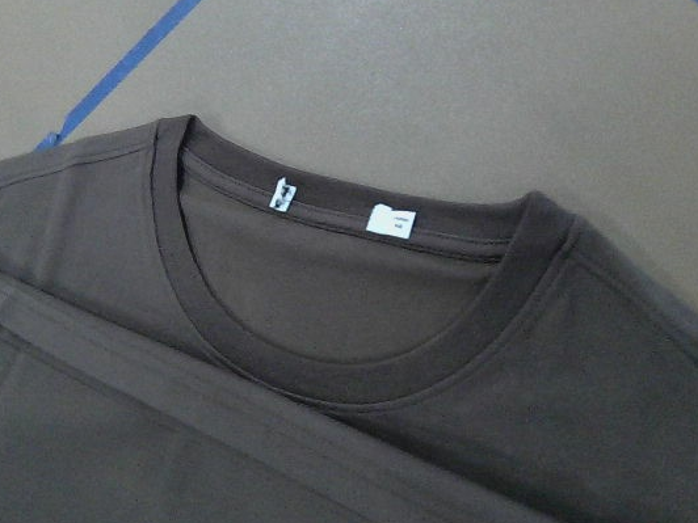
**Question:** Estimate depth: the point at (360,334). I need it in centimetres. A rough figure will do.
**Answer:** roughly 27cm

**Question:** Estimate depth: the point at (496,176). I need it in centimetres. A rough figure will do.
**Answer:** roughly 26cm

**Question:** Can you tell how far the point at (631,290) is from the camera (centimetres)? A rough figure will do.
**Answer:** roughly 24cm

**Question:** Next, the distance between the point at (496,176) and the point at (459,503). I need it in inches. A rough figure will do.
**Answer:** roughly 5in

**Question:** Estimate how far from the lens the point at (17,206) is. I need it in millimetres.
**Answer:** roughly 334mm

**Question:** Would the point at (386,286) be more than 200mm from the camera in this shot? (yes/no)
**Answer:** yes

